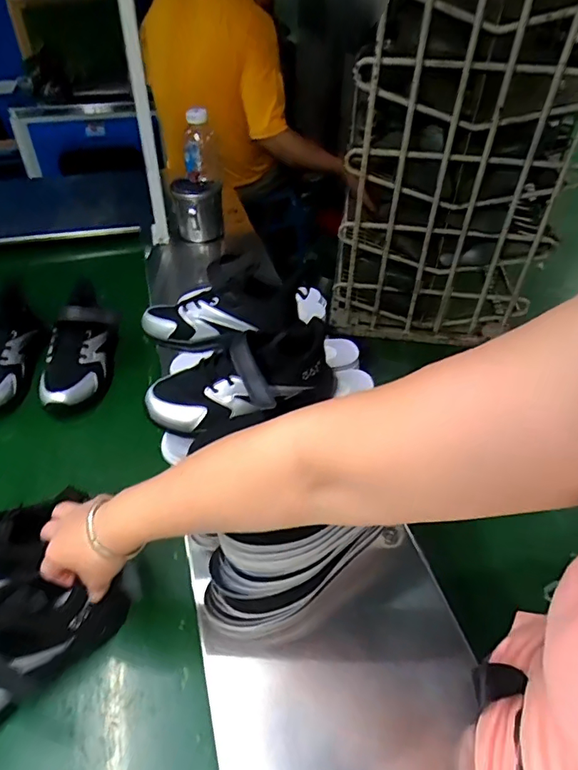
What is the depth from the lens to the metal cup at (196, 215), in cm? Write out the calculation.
Edge pixels: (196, 182), (196, 243)
True size parallel to the image plane ≈ 12.6 cm
Apparent size = 243 - 182 = 61 px
Focal length ≈ 490 px
Distance = focal length * true size / apparent size = 490 * 12.6 / 61 = 101.2 cm
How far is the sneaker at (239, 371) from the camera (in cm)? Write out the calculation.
Edge pixels: (146, 406), (326, 354)
True size parallel to the image plane ≈ 20.0 cm
Apparent size = sqrt((326 - 146)^2 + (406 - 354)^2) = 187 px
Distance = focal length * true size / apparent size = 490 * 20.0 / 187 = 52.4 cm
